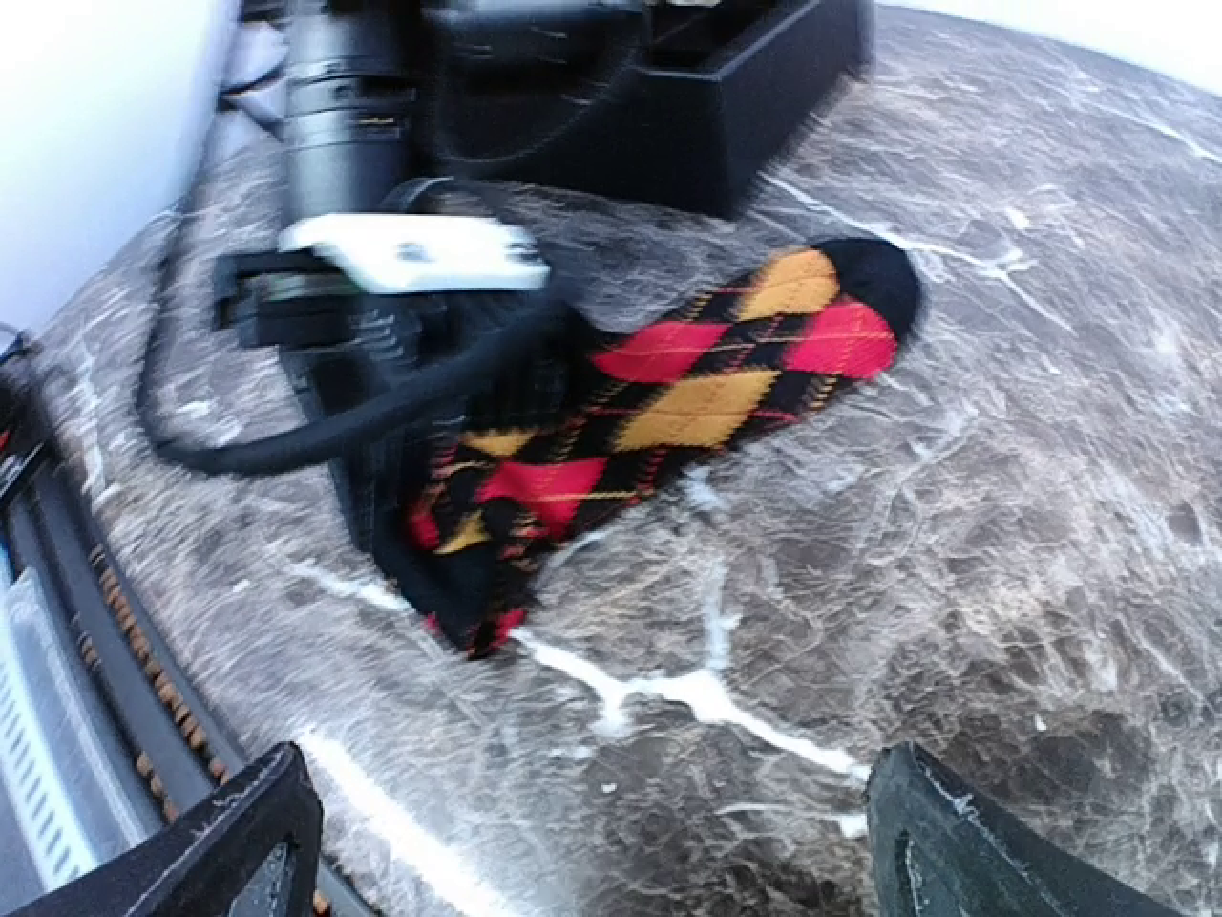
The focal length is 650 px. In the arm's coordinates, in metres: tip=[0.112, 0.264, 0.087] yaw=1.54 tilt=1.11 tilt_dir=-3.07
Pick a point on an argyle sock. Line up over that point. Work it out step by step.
Argyle sock: pixel (757, 354)
Where the gripper would land: (655, 832)
Error right in the image: about 0.047 m
Error up in the image: about 0.156 m
Image right, in the arm's axes = (cos(yaw), sin(yaw)) = (cos(1.54), sin(1.54)) = (0.031, 1.000)
Image up, in the arm's axes = (-sin(yaw), cos(yaw)) = (-1.000, 0.031)
Move = error right * image right + error up * image up = 0.047 * (0.031, 1.000) + 0.156 * (-1.000, 0.031) = (-0.155, 0.052) m
Target = tip + move = (0.112, 0.264) + (-0.155, 0.052) = (-0.043, 0.316) m
Distance to move = sqrt((-0.155)^2 + 0.052^2) = 0.163 m
Lined up already (within 0.02 m)? 0.163 >= 0.02, so no
